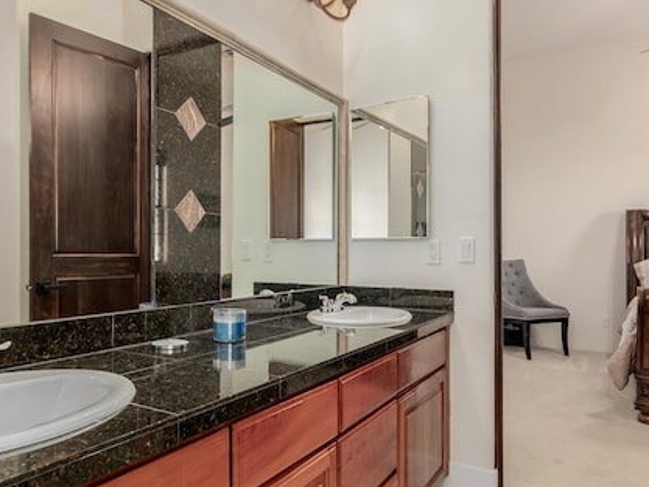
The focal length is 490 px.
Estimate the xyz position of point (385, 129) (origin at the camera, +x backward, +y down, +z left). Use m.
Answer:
(-2.61, -0.59, -0.31)

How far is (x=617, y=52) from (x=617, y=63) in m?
0.10

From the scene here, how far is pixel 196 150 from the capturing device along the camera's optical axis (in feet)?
5.71

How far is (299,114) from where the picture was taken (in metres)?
2.44

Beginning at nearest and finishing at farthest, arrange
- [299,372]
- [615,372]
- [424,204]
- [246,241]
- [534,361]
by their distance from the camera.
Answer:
1. [299,372]
2. [246,241]
3. [424,204]
4. [615,372]
5. [534,361]

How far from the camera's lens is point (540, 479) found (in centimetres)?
248

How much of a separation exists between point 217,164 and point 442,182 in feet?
3.73

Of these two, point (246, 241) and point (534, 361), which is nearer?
point (246, 241)

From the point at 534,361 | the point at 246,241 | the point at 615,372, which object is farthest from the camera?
the point at 534,361

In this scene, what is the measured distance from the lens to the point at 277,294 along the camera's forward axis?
85.6 inches

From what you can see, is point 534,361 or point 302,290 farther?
point 534,361

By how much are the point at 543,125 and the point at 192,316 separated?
4955mm

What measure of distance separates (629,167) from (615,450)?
3.19 meters

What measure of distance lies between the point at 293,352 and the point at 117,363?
470 mm

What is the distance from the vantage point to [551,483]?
8.03ft

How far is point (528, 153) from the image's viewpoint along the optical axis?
18.1ft

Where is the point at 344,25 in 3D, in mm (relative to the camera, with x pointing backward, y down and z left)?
(-2716, -1189, -105)

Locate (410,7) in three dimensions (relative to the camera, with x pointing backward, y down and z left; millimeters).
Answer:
(-2523, -1191, -426)

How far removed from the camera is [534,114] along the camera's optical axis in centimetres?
549

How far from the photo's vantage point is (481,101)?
2.35 meters

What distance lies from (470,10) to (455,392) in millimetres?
1811

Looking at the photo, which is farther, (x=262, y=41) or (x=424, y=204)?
(x=424, y=204)

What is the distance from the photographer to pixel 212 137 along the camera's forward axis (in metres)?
1.82
